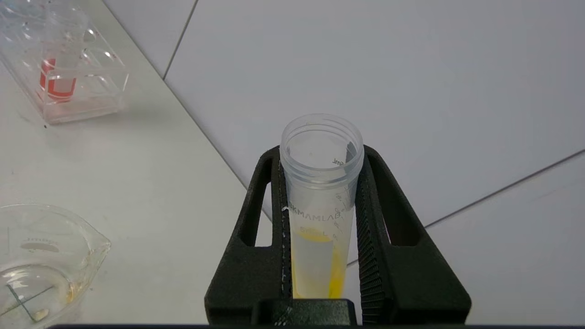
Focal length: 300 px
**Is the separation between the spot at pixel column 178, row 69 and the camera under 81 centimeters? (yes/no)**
Yes

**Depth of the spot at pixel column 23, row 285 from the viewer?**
24.2 centimeters

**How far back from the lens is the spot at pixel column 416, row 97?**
28.8 centimeters

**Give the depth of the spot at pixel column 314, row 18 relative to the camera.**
31.4 centimeters

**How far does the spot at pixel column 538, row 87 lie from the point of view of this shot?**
23.7 centimeters

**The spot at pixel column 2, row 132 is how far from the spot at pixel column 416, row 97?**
41.3 centimeters

